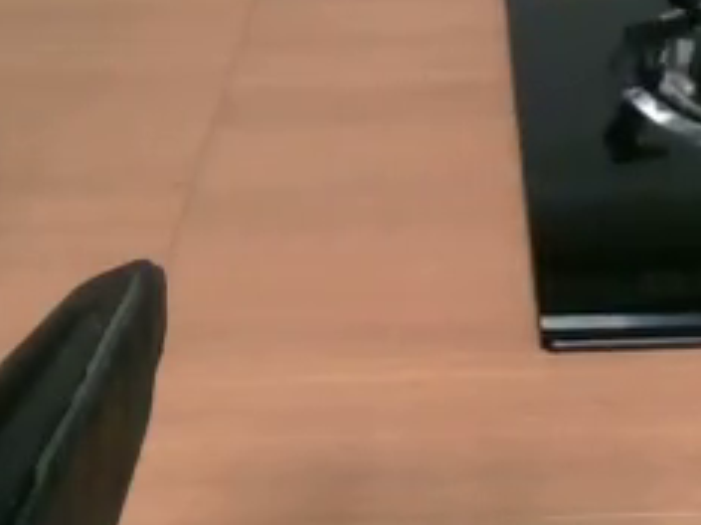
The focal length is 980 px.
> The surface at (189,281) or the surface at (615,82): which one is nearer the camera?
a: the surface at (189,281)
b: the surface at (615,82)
a
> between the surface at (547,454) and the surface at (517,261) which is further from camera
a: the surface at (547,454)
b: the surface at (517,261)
b
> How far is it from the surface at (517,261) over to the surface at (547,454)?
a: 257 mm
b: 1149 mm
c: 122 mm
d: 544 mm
c
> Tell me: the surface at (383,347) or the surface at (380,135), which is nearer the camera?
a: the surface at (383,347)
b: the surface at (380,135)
a
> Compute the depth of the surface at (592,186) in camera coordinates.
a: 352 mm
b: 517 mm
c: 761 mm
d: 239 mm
b
